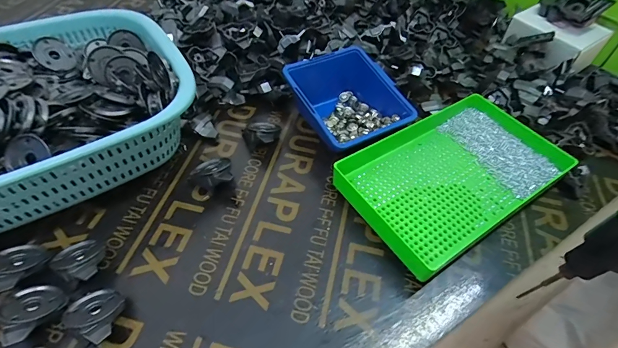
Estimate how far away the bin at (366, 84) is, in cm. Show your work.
Endpoints: (301, 114), (388, 75)
True size ≈ 12.4 cm
Size in pixels = √((388 − 301)² + (114 − 75)²) = 95 px
Focal length ≈ 350 px
Distance = focal length × true size / size in pixels = 350 × 12.4 / 95 = 45.7 cm
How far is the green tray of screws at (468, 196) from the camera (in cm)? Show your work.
Endpoints: (372, 229), (516, 119)
True size ≈ 21.0 cm
Size in pixels = √((516 − 372)² + (229 − 119)²) = 181 px
Distance = focal length × true size / size in pixels = 350 × 21.0 / 181 = 40.6 cm
